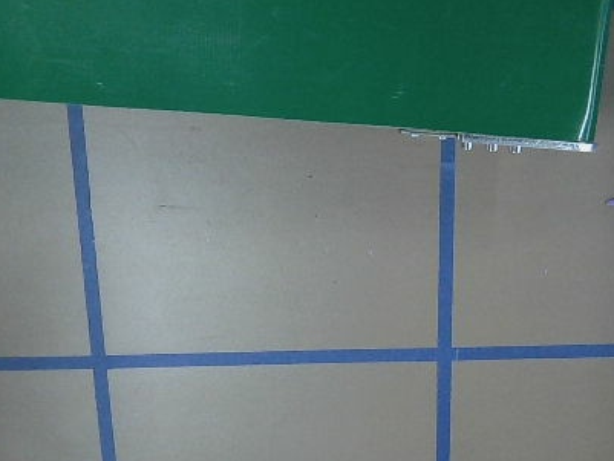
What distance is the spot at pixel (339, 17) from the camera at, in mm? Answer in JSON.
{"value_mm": 385}
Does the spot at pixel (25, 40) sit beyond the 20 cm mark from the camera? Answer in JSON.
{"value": true}
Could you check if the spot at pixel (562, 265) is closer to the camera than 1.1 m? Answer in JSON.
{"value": true}
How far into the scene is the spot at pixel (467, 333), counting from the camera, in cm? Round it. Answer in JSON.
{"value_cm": 50}
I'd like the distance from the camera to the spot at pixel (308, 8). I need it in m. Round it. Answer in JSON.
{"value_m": 0.39}
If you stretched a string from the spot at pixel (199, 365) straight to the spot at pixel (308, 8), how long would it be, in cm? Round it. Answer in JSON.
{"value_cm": 26}
